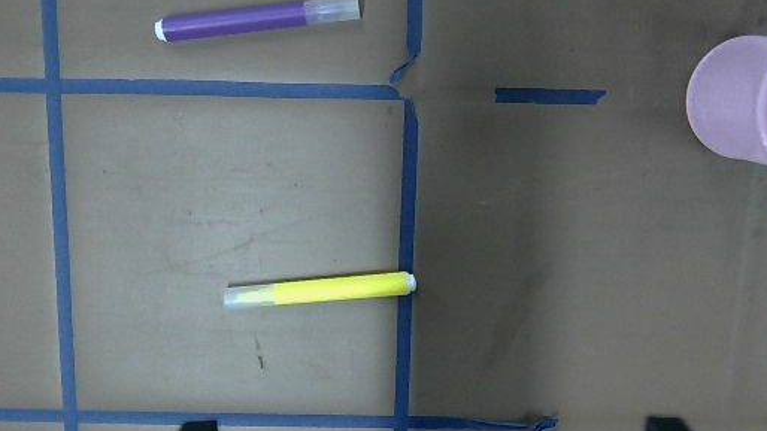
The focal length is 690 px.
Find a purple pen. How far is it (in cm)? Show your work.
Location: (176, 27)
Edge pixels: (156, 30), (359, 6)
Apparent size = √((359 - 156)² + (30 - 6)²) = 204 px
Physical size ≈ 13.2 cm
Distance from the camera = focal length · physical size / apparent size = 690 · 13.2 / 204 = 44.6 cm
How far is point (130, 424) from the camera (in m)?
0.502
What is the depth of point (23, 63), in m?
0.458
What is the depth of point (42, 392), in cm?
49.7
